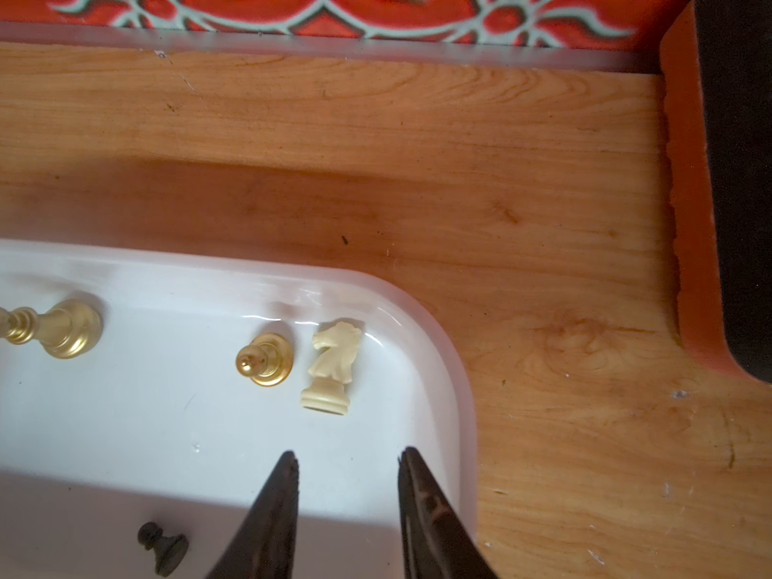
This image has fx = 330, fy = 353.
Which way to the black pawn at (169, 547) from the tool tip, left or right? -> Left.
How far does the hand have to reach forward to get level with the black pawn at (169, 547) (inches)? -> About 0.9 in.
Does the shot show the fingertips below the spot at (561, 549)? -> No.
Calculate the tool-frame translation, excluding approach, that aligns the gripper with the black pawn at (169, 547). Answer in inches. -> 3.5 in left, then 3.5 in down.
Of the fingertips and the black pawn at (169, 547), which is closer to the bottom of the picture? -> The black pawn at (169, 547).
